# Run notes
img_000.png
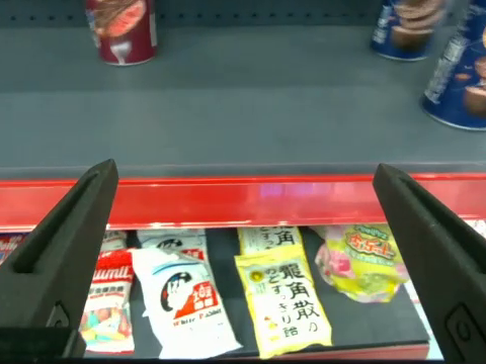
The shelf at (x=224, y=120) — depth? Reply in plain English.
Somewhere near 25.6 centimetres.

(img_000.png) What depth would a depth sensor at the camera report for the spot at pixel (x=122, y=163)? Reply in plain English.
It's about 21.4 centimetres away.

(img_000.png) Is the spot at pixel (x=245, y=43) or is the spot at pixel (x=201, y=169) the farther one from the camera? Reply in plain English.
That would be the spot at pixel (x=245, y=43).

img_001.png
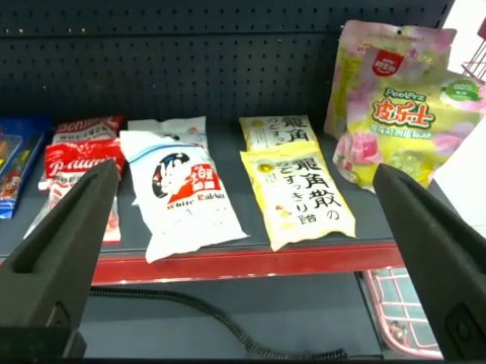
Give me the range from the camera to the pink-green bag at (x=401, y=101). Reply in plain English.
Close to 39.6 centimetres.

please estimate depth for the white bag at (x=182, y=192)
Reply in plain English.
39.3 centimetres from the camera.

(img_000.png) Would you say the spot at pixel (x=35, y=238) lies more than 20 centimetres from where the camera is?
no

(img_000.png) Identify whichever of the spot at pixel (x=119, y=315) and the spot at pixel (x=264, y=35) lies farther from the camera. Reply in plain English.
The spot at pixel (x=119, y=315).

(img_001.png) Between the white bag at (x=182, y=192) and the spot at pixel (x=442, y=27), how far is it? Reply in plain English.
~42.9 centimetres

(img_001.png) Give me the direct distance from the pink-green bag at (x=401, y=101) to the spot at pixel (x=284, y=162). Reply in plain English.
15.8 centimetres or so.

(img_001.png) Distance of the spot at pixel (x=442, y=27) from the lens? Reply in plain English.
About 48.9 centimetres from the camera.

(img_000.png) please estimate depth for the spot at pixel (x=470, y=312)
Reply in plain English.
The spot at pixel (x=470, y=312) sits about 8.1 centimetres away.

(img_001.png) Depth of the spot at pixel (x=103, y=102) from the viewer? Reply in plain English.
Roughly 51.1 centimetres.

